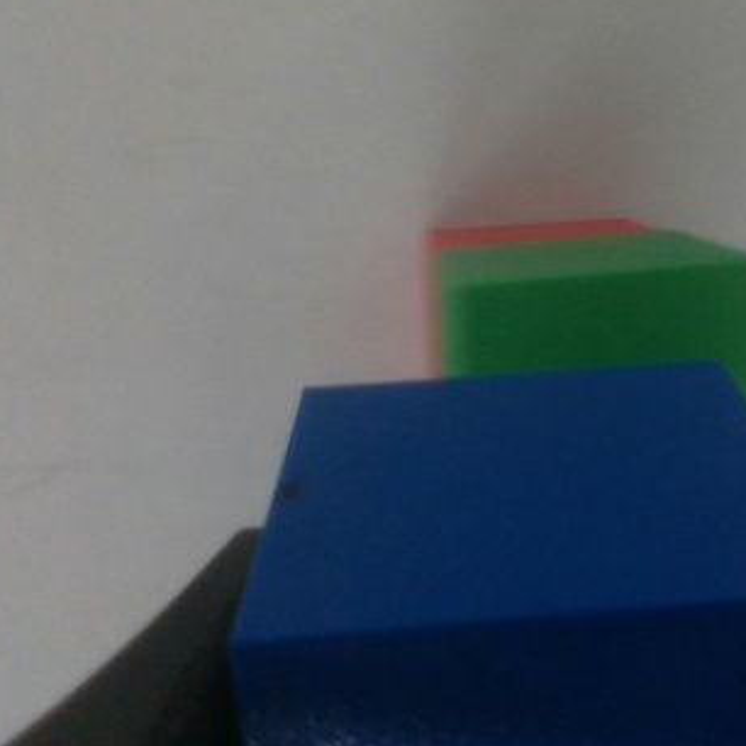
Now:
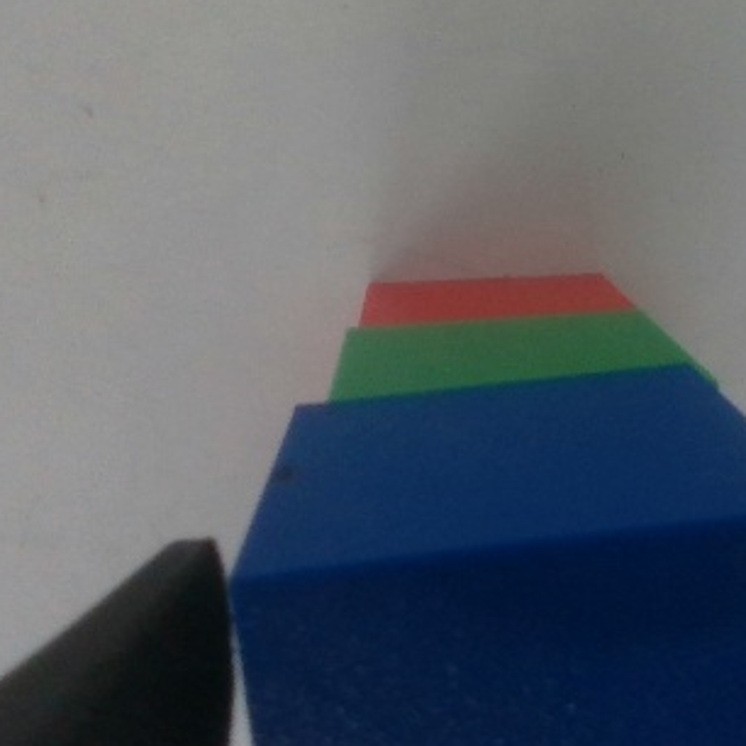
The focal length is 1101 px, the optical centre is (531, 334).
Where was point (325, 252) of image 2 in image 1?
[385, 202]
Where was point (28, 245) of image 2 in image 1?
[123, 200]
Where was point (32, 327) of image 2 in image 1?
[127, 275]
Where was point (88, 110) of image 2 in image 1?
[177, 80]
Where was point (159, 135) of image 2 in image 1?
[240, 101]
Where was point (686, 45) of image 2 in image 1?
[693, 16]
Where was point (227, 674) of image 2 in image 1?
on the gripper
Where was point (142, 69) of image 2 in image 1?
[225, 43]
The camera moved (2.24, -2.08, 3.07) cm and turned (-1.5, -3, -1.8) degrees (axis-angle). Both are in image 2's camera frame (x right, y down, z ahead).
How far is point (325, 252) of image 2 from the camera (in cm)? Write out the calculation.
Match in image 1: (385, 202)
Lens distortion: small
Without the rotation = (385, 202) rotated by (1.5, 3, 1.8) degrees = (448, 170)
Shift in x = 448 − 325 = 123 px
Pixels from centre = 448 − 531 = -83 px
Depth = (focal length × move right − pixels from centre × move ahead) / shift = (1101 × 2.24 − (-83) × 3.07) / 123 = (2466.24 − (-254.81)) / 123 = 2721.05 / 123 = 22.1 cm
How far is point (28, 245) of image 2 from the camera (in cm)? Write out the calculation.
Match in image 1: (123, 200)
Lens distortion: small
Without the rotation = (123, 200) rotated by (1.5, 3, 1.8) degrees = (191, 162)
Shift in x = 191 − 28 = 163 px
Pixels from centre = 191 − 531 = -340 px
Depth = (focal length × move right − pixels from centre × move ahead) / shift = (1101 × 2.24 − (-340) × 3.07) / 163 = (2466.24 − (-1043.8)) / 163 = 3510.04 / 163 = 21.5 cm
